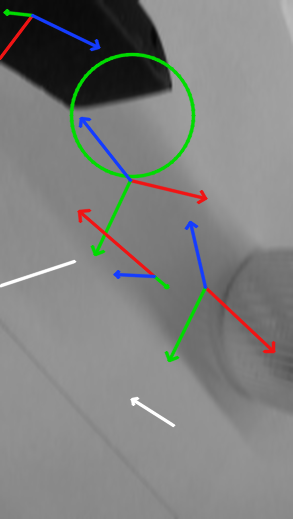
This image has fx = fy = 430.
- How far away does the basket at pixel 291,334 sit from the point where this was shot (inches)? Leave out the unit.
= 10.1
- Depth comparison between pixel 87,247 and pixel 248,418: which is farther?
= pixel 248,418
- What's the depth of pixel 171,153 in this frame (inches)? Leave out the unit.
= 10.8
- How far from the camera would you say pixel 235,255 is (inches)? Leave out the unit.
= 12.4
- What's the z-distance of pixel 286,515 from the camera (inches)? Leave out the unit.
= 14.9
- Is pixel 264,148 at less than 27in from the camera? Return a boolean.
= true
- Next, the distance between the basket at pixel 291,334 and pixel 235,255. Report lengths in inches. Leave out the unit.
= 3.1
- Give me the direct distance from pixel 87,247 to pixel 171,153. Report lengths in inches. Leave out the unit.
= 3.3
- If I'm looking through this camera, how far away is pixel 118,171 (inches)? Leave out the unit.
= 9.9
